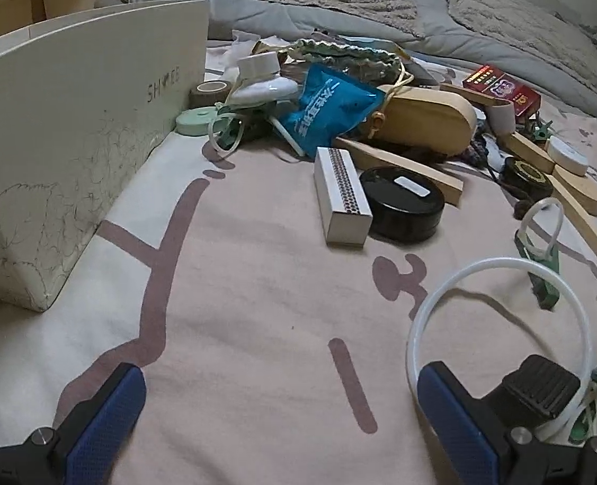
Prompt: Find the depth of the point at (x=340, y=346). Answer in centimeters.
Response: 11.5

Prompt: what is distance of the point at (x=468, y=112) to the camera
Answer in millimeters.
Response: 183

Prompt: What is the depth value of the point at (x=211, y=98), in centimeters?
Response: 27.8

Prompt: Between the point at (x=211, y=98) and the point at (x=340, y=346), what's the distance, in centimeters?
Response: 25.7

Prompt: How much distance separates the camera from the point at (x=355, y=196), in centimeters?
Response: 15.1

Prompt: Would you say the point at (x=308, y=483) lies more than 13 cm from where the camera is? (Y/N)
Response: N

